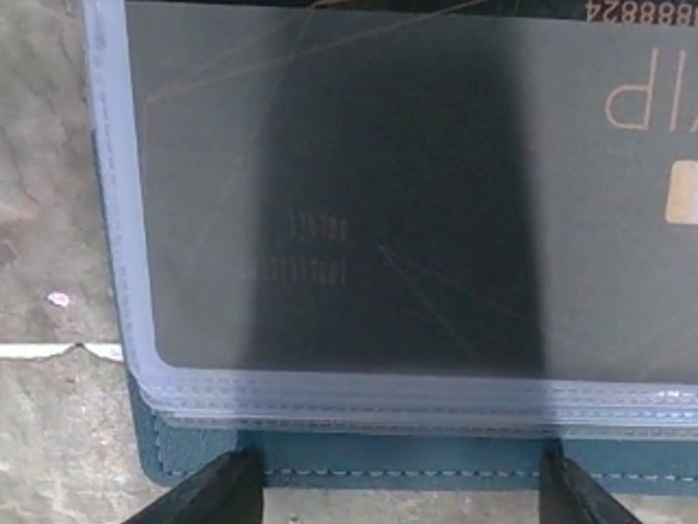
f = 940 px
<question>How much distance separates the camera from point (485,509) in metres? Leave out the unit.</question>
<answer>0.153</answer>
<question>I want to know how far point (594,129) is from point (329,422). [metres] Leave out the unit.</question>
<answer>0.056</answer>
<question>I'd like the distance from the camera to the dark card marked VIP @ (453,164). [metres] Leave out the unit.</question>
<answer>0.122</answer>
